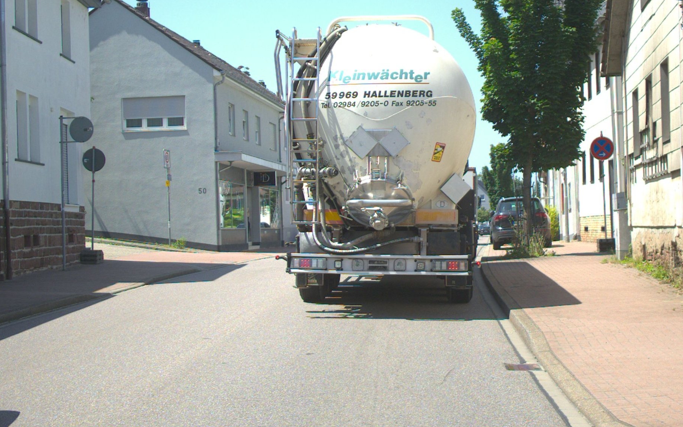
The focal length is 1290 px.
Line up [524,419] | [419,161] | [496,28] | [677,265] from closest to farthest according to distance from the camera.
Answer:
[524,419]
[419,161]
[677,265]
[496,28]

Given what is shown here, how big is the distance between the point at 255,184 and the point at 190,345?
134ft

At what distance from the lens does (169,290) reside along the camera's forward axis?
2331cm

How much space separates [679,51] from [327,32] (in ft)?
19.1

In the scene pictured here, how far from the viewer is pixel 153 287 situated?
24.7 metres

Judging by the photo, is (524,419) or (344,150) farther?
(344,150)

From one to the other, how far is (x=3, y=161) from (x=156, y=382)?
634 inches

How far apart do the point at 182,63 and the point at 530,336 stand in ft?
116

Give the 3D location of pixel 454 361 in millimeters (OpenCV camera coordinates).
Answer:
(1064, 1389, 12189)

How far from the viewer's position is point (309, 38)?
1638 cm

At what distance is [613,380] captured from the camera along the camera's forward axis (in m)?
10.6

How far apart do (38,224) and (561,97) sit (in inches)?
469

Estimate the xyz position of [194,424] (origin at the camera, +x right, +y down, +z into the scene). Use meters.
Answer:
(-1.00, 1.43, 8.80)

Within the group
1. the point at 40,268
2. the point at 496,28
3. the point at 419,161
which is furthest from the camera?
the point at 496,28

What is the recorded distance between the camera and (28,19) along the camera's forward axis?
92.2 ft

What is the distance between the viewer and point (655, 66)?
22.0m

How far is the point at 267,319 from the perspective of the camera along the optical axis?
16.2 m

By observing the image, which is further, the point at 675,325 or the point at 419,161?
the point at 419,161

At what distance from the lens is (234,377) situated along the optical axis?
11.1 metres

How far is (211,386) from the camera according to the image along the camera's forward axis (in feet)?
34.3

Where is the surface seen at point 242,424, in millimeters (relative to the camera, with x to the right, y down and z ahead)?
(-671, 1422, 8776)

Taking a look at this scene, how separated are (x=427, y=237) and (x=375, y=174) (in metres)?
3.15

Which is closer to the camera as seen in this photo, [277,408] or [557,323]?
[277,408]
